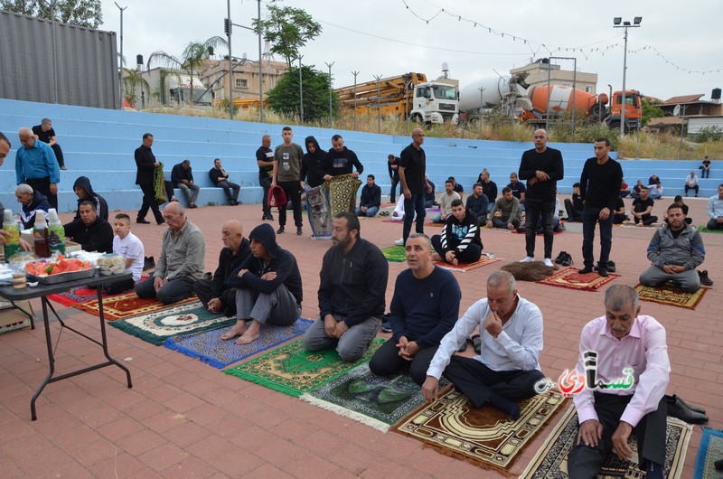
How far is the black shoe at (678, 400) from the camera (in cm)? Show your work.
Edge pixels: (666, 398), (704, 409)
Real size across the line of sight ≈ 25.1 cm
Apparent size = sqrt((704 - 666)^2 + (409 - 398)^2) = 40 px
Focal length ≈ 530 px
Distance = focal length * real size / apparent size = 530 * 25.1 / 40 = 332.6 cm
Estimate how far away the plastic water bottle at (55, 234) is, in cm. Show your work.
Edge pixels: (54, 208), (57, 253)
Real size across the line of sight ≈ 36.8 cm
Apparent size = sqrt((57 - 54)^2 + (253 - 208)^2) = 45 px
Distance = focal length * real size / apparent size = 530 * 36.8 / 45 = 433.4 cm
